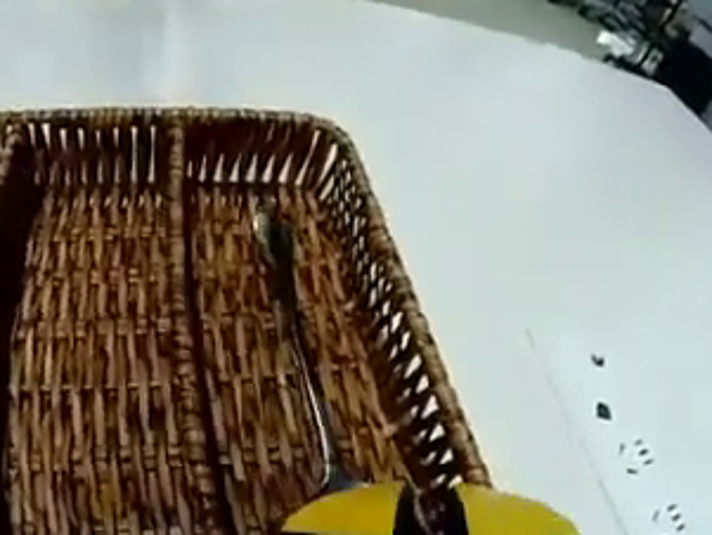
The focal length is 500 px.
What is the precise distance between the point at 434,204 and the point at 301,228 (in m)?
0.093

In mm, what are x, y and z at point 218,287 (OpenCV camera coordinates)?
(-62, 9, 219)

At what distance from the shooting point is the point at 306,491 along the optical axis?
0.170m

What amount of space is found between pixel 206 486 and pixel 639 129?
599 millimetres

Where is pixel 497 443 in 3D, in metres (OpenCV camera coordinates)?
(0.061, 0.078, 0.205)

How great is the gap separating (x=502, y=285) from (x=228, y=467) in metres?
0.179

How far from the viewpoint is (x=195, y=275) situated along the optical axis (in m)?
0.221

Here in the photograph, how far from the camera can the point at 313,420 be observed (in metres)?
0.190

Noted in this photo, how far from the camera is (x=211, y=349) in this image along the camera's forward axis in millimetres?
199

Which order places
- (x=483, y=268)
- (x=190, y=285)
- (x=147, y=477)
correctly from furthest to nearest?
(x=483, y=268)
(x=190, y=285)
(x=147, y=477)

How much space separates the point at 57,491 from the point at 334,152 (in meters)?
0.196

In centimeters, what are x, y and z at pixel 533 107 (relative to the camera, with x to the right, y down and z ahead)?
(17.0, -15.8, 45.2)

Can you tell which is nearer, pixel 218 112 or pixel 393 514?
pixel 393 514

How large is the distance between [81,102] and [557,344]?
334 mm

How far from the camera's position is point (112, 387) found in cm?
17.5

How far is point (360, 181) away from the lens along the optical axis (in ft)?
0.720

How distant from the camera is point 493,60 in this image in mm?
505

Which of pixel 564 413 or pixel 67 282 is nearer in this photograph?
pixel 67 282

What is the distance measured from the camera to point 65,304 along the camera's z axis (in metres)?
0.192

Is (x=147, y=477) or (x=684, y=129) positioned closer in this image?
(x=147, y=477)

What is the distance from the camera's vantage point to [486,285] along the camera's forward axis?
270 mm

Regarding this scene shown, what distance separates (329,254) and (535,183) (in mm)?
193

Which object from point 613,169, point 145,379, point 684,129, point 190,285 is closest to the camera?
point 145,379
